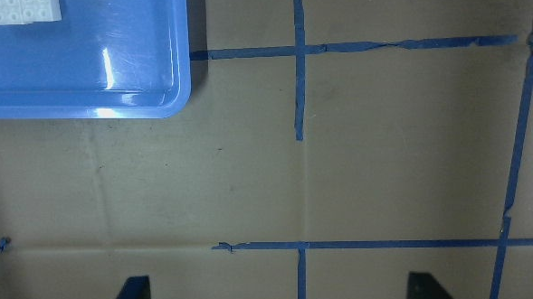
[INFO] the blue tray at column 113, row 60 left-right relation to gripper: Left.
[INFO] Up/down to aim the gripper at the blue tray at column 113, row 60 (camera frame): Up.
[INFO] the blue tray at column 113, row 60 depth along approach from the jaw tips: 12.5 inches.
